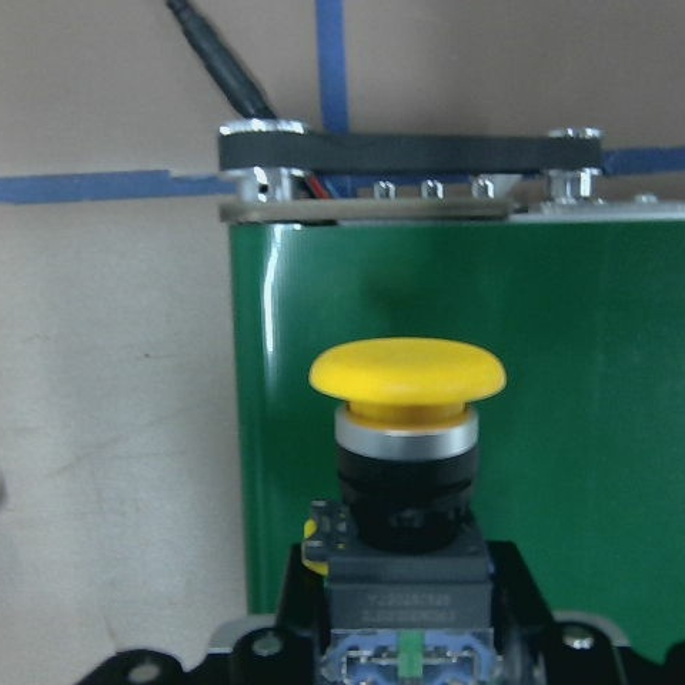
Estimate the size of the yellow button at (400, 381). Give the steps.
Physical size ≈ 4.2 cm
Edges: (310, 381), (505, 381)
Size in the image = 505 − 310 = 195 px
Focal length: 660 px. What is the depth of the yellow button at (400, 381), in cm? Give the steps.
Depth = focal length × physical size / size in the image = 660 × 4.2 / 195 = 14.2 cm
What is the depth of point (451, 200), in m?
0.183
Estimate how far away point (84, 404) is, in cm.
25.8
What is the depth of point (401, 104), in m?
0.247
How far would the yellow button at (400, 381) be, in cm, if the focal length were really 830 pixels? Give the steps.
Depth = focal length × physical size / size in the image = 830 × 4.2 / 195 = 17.9 cm
